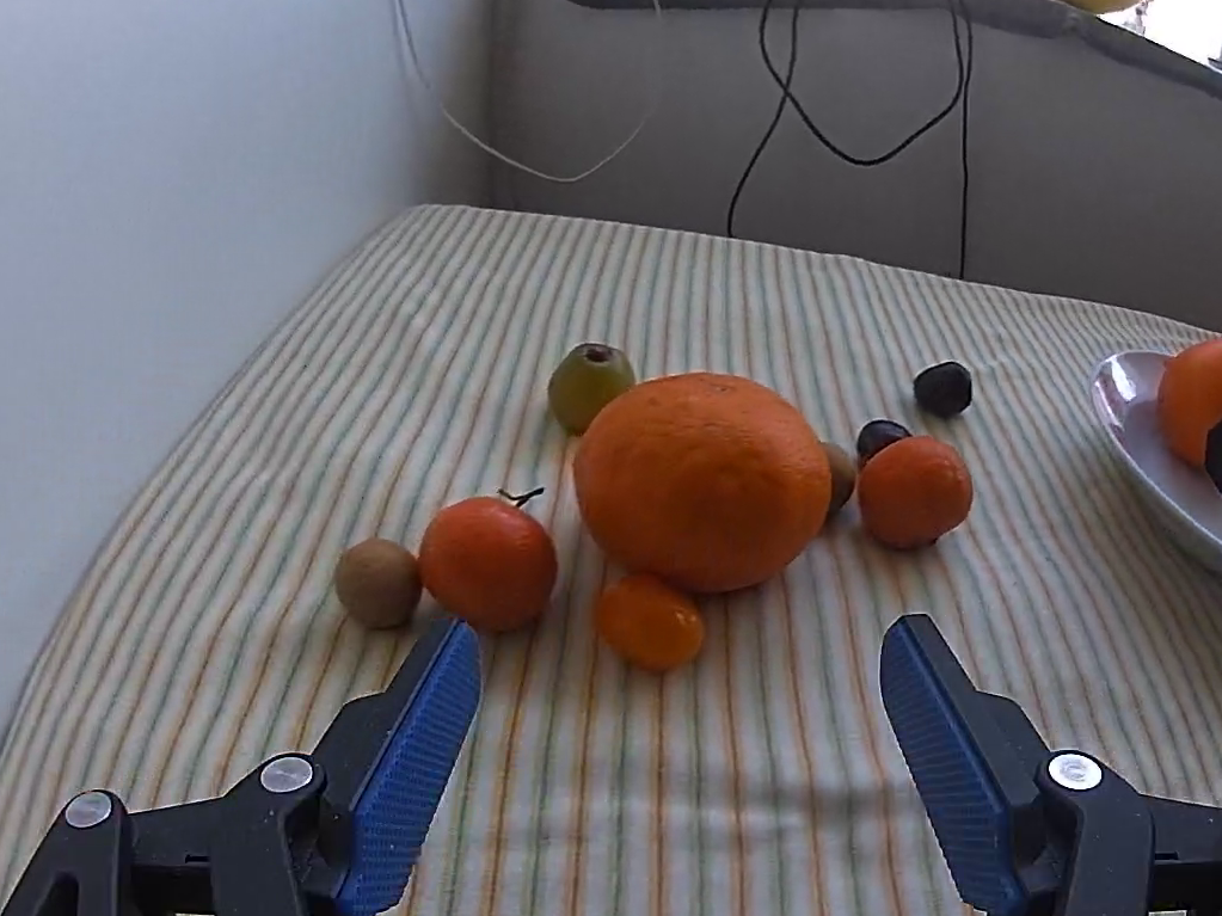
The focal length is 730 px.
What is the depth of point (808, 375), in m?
0.321
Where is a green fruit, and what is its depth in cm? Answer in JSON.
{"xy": [593, 372], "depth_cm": 26.3}
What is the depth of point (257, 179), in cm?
26.4
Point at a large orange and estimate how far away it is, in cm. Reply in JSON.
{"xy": [699, 474], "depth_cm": 18.6}
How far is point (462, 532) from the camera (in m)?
0.183
